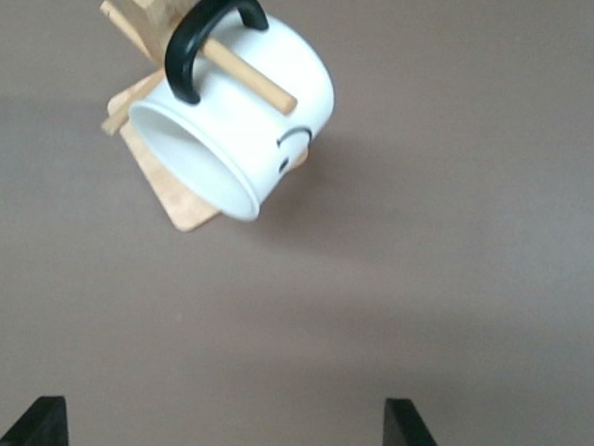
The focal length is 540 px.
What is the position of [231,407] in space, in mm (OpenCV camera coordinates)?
(-69, 193, 558)

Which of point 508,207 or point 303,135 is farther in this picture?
point 508,207

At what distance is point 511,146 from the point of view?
593mm

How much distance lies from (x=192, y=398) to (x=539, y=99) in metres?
0.489

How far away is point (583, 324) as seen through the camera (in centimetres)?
58.9

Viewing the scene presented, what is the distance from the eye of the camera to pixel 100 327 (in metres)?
0.552

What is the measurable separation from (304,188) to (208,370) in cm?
21.6

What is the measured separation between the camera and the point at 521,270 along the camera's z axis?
0.587m

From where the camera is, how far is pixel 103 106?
0.563 meters

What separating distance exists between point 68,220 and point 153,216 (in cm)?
9.0

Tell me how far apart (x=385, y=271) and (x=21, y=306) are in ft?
1.266

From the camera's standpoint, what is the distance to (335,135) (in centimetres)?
58.0

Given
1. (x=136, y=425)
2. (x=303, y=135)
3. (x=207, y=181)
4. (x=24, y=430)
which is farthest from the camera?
(x=136, y=425)

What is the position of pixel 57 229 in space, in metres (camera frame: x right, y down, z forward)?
(-0.254, 0.007, 0.553)

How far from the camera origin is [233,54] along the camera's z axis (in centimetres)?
25.0

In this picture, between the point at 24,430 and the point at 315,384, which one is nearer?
the point at 24,430

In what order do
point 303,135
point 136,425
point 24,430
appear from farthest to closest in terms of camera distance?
point 136,425
point 303,135
point 24,430

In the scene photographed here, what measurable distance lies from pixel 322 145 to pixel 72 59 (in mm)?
285

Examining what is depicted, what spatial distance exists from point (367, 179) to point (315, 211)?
65 mm

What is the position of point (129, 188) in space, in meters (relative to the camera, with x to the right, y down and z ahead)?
(-0.178, -0.037, 0.561)

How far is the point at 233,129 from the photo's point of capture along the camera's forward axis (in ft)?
0.890

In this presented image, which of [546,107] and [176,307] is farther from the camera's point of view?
[546,107]

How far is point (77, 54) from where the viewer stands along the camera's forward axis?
22.18 inches
